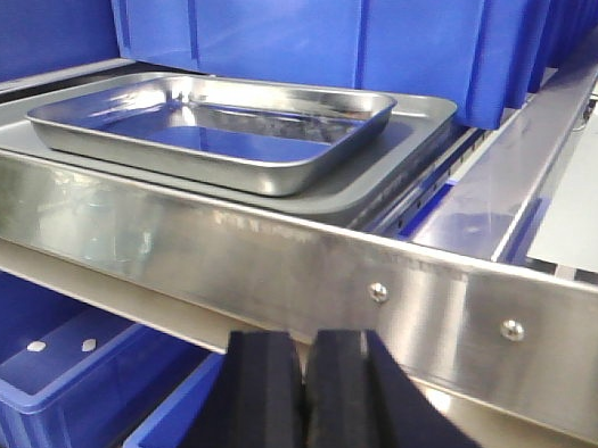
Compute the depth of point (420, 397) in camera coordinates. Reply in plain English.

Maybe 0.089m.

I need to know which is nearer the camera, point (572, 316) or point (60, 19). Reply in plain English.

Should be point (572, 316).

I'm trying to figure out if point (308, 331) or point (219, 185) is closer to the camera. Which? Reply in plain English.

It looks like point (308, 331) is nearer.

Range to point (296, 307)? Reply in plain English.

0.265m, roughly.

please estimate depth for point (232, 383)
Reply in plain English.

About 0.094m from the camera.

